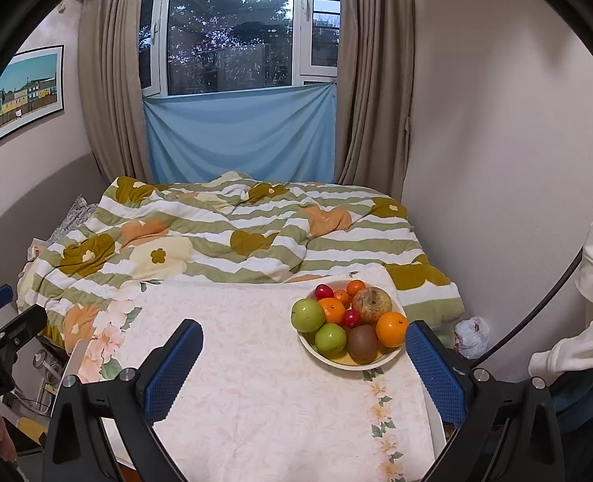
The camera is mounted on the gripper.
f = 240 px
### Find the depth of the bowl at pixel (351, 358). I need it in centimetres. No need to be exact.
36

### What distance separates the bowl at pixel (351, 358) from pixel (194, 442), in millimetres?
289

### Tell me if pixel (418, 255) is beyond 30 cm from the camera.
yes

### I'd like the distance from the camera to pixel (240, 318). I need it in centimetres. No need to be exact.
44

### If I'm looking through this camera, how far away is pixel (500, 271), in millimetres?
596

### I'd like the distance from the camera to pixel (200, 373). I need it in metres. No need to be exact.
0.34

